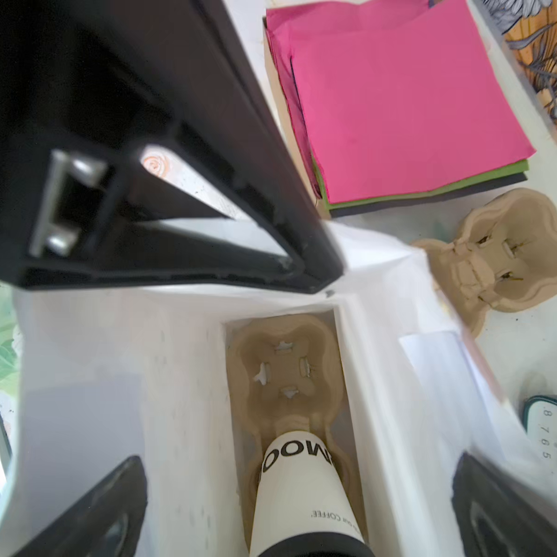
Do you know how far the fingertips are from the brown pulp cup carrier at (284, 360)?
a. 3.0 cm
b. 5.8 cm
c. 11.4 cm
d. 22.2 cm
d

